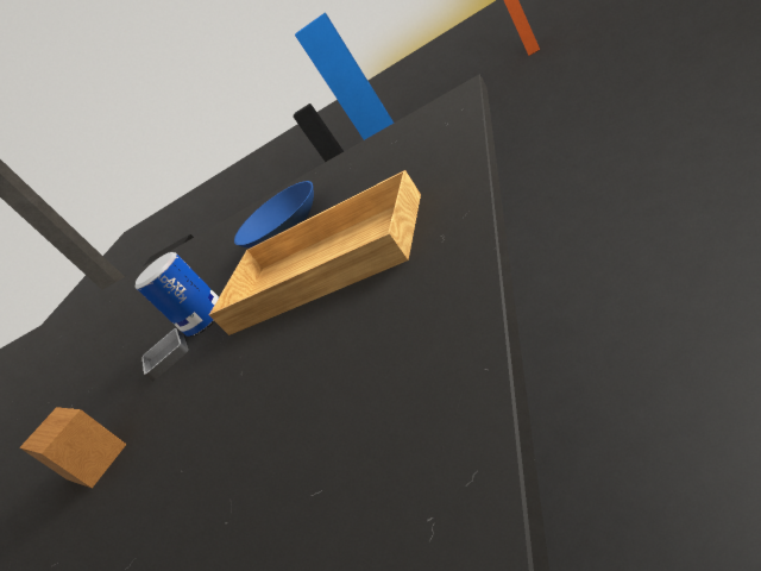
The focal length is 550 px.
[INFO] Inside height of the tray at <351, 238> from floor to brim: 4 cm
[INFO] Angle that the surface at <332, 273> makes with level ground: 90 deg
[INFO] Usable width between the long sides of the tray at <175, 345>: 6 cm
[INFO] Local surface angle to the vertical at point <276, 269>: 89 deg
